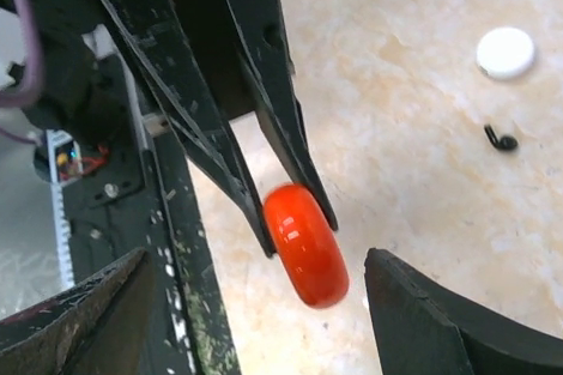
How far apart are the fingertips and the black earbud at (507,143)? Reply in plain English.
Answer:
The separation between the fingertips and the black earbud at (507,143) measures 13.1 in.
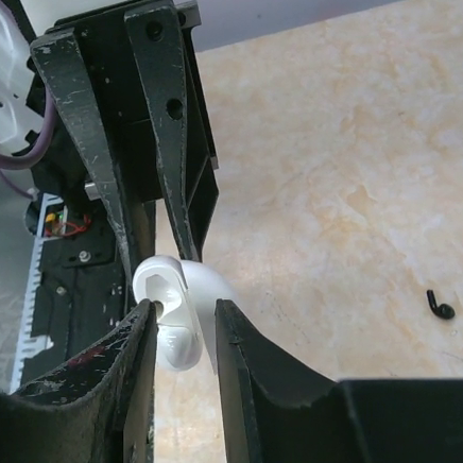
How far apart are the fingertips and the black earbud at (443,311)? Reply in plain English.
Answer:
The separation between the fingertips and the black earbud at (443,311) measures 13.0 in.
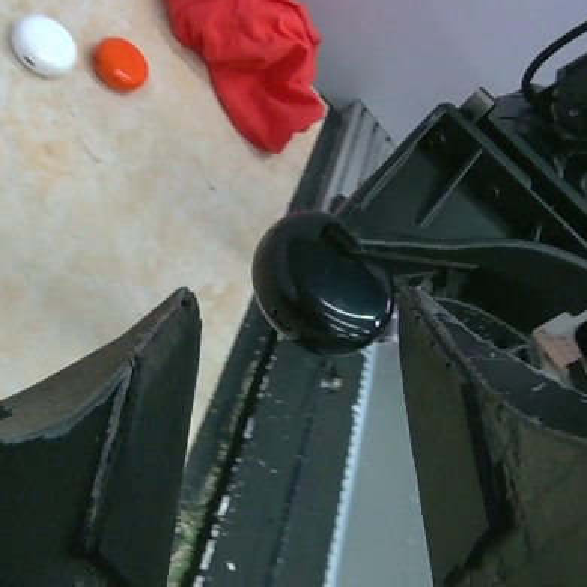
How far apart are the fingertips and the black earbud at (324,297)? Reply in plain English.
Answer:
The separation between the fingertips and the black earbud at (324,297) measures 1.1 in.
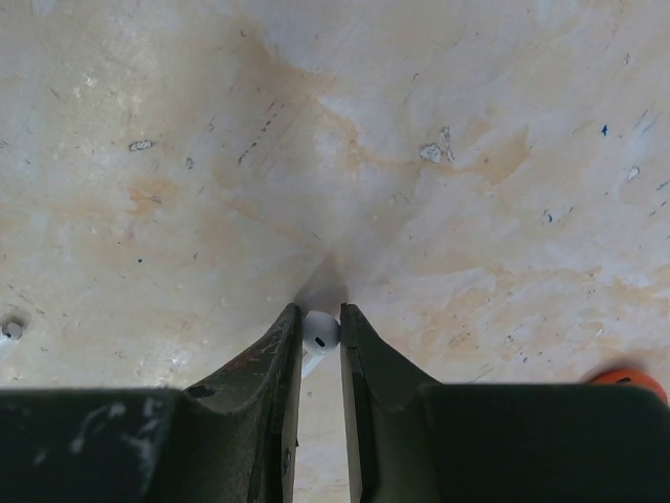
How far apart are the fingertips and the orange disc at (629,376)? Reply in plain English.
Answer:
The separation between the fingertips and the orange disc at (629,376) measures 6.9 in.
